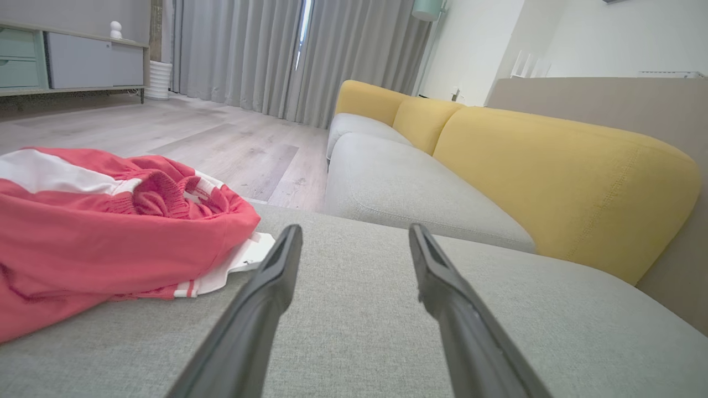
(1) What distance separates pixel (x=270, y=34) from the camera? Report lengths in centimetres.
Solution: 315.5 centimetres
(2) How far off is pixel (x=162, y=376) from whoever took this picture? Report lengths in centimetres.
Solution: 17.2 centimetres
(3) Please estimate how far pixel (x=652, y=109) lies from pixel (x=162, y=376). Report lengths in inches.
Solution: 53.5 inches
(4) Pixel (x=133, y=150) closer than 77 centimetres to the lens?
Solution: no
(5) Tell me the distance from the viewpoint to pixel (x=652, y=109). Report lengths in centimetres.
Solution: 82.8 centimetres
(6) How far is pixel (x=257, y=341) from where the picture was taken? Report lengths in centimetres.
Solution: 6.7 centimetres
